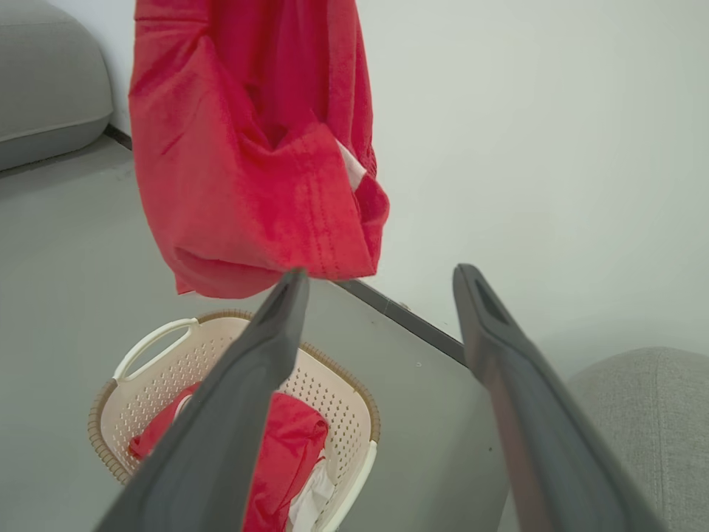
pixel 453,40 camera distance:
491 mm
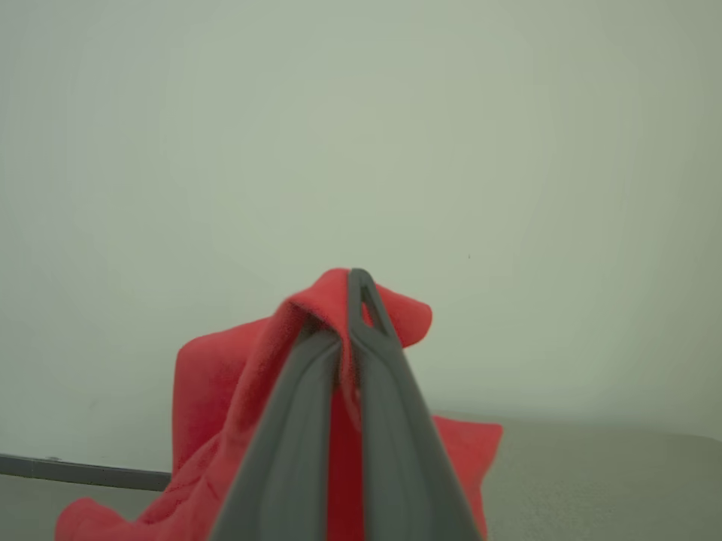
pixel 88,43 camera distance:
449 mm
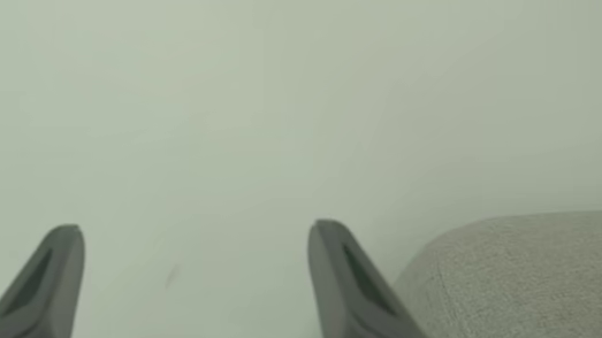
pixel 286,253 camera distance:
602 mm
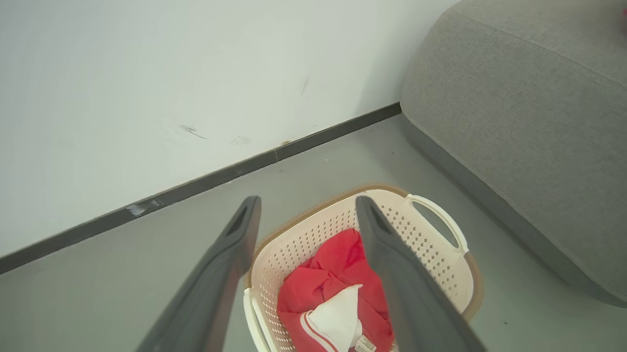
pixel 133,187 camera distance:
514 mm
